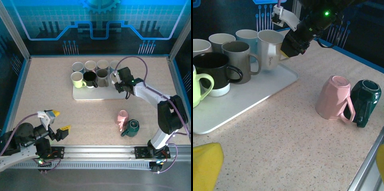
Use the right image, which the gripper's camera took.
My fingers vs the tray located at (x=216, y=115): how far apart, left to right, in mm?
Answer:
left 212 millimeters
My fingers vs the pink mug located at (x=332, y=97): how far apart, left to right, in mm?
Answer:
right 87 millimeters
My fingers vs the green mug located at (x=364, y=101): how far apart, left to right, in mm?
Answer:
right 173 millimeters
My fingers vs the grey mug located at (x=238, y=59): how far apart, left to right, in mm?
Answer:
left 176 millimeters
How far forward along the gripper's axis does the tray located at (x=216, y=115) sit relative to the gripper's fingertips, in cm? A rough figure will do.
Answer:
26 centimeters
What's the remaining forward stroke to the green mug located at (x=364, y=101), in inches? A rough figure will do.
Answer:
11 inches
